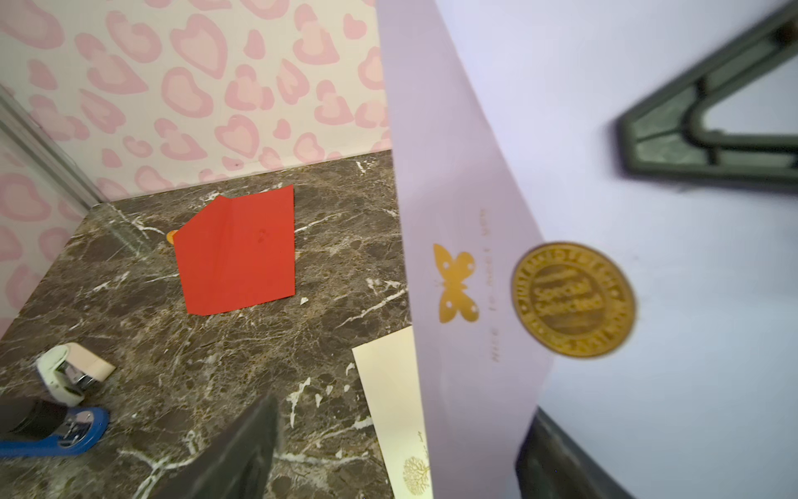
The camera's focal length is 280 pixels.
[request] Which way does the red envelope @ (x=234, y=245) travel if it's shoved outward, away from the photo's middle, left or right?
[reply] left
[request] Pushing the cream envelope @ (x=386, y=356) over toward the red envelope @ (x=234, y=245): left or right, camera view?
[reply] left
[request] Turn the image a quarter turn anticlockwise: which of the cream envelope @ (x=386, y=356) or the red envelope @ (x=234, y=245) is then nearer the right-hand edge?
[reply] the cream envelope
